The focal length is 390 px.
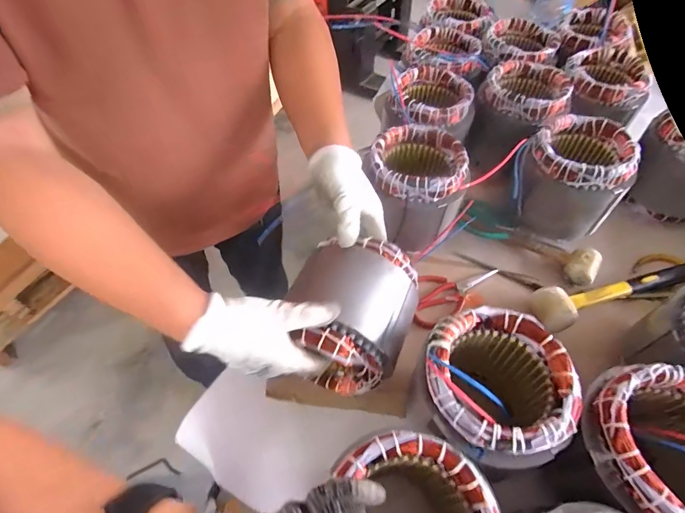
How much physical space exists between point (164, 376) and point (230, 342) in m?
1.149

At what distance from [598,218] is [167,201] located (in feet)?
2.138

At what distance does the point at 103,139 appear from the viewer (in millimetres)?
516

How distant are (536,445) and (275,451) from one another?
0.299m

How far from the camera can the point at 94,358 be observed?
1.444 meters

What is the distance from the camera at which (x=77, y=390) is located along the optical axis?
4.495 ft

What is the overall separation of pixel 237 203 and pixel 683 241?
740mm

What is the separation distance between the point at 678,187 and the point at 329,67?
56.3 cm

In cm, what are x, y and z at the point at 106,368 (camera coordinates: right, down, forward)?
(-85.8, 40.8, 141.0)

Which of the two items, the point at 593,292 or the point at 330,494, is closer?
the point at 330,494

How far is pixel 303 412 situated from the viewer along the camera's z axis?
50.3cm

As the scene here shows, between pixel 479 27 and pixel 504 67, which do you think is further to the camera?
pixel 479 27

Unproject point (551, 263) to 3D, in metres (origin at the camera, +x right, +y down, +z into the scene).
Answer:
(0.329, 0.011, 0.610)

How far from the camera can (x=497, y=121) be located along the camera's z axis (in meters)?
0.670

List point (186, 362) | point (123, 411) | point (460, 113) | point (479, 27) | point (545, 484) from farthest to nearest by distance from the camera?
point (123, 411)
point (186, 362)
point (479, 27)
point (460, 113)
point (545, 484)

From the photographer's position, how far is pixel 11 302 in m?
1.329

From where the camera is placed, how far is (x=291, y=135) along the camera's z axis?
212.1cm

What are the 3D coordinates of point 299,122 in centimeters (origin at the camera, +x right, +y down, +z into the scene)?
(-6.4, -20.0, 57.7)

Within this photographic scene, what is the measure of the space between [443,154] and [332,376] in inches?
14.48

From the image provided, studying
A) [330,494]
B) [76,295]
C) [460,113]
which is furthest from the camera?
[76,295]

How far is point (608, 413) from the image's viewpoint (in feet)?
1.164

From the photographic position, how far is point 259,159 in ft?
2.051

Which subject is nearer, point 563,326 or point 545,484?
point 545,484
